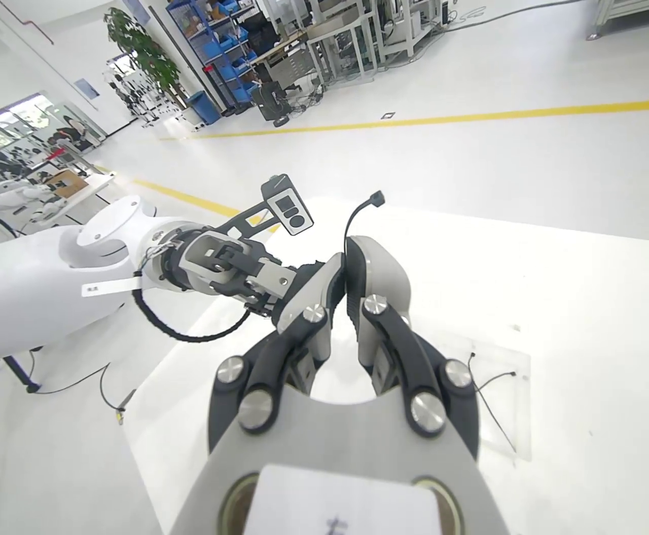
Question: What depth would a depth sensor at the camera report for the surface at x=293, y=38?
Answer: 3.12m

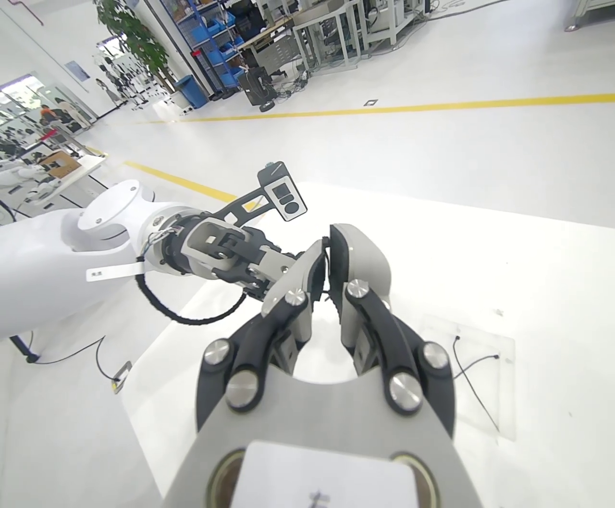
Question: What depth would a depth sensor at the camera report for the surface at x=376, y=279?
Answer: 0.10m

